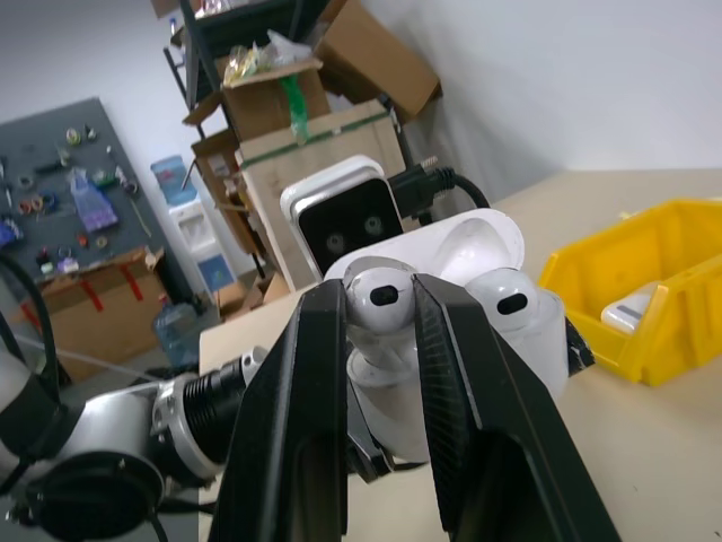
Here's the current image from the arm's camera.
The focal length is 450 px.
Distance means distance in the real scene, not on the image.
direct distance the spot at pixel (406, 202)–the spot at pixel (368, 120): 100.7 cm.
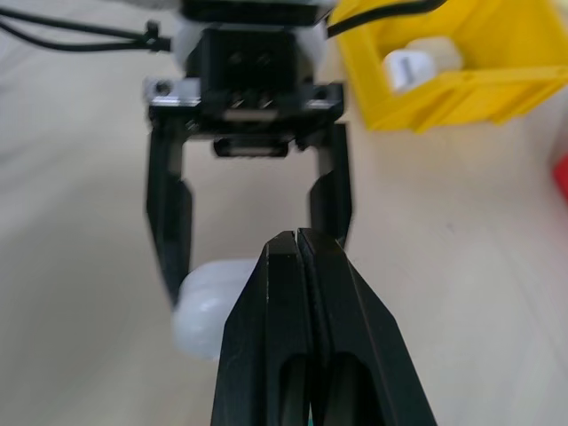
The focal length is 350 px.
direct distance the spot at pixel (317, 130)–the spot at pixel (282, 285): 9.3 cm.
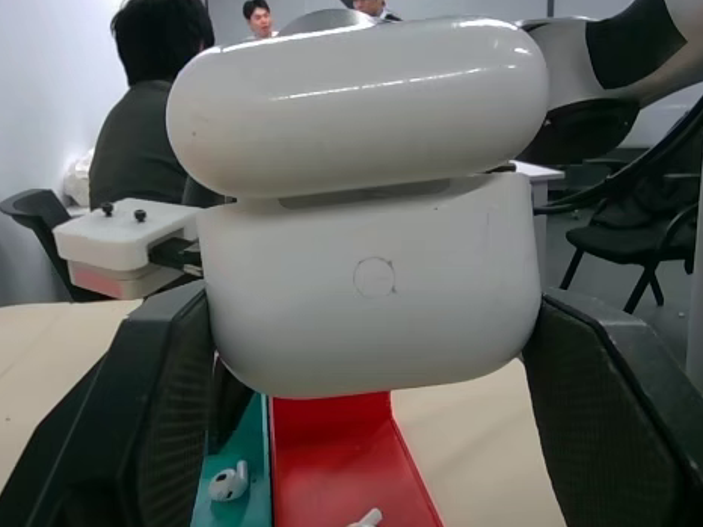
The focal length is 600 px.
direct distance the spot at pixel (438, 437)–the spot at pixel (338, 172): 37.3 cm.
